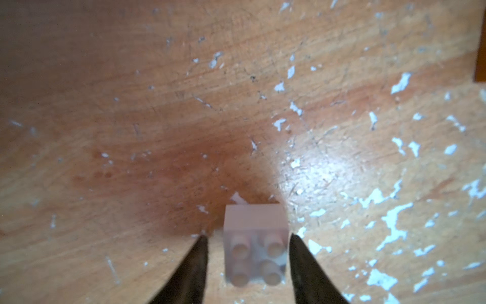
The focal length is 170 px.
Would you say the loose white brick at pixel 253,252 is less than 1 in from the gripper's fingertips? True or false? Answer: true
